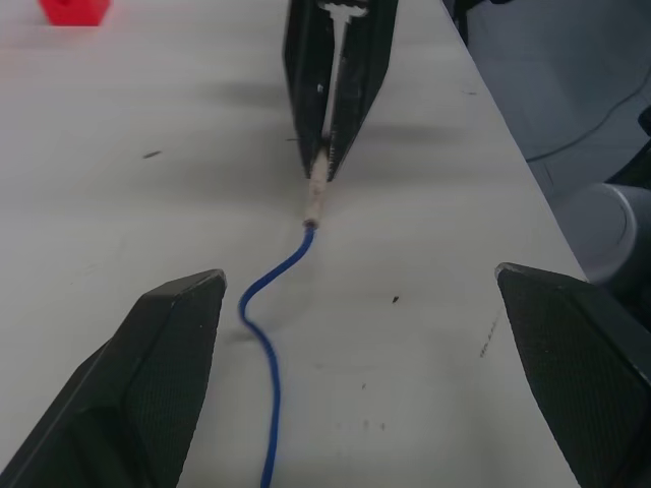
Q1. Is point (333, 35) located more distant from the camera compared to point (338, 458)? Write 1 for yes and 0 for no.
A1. 1

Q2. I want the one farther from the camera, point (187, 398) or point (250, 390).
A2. point (250, 390)

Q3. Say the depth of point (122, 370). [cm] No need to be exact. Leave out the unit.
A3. 6

